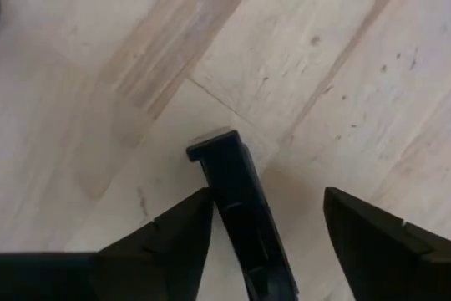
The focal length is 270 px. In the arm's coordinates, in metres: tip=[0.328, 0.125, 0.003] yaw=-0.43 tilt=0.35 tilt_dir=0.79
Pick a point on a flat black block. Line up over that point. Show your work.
Flat black block: at (245, 227)
Spot straight below the gripper: (267, 197)
Error right in the image ≈ -0.010 m
Error up in the image ≈ -0.009 m
Image right, in the arm's axes = (cos(yaw), sin(yaw)) = (cos(-0.43), sin(-0.43)) = (0.909, -0.417)
Image up, in the arm's axes = (-sin(yaw), cos(yaw)) = (0.417, 0.909)
Move = error right · image right + error up · image up = -0.010 · (0.909, -0.417) + (-0.009) · (0.417, 0.909) = (-0.013, -0.004) m
Target = tip + move = (0.328, 0.125) + (-0.013, -0.004) = (0.315, 0.121) m
Length of the move = √((-0.013)² + (-0.004)²) = 0.014 m
Lined up already (within 0.02 m)? 0.014 < 0.02, so yes
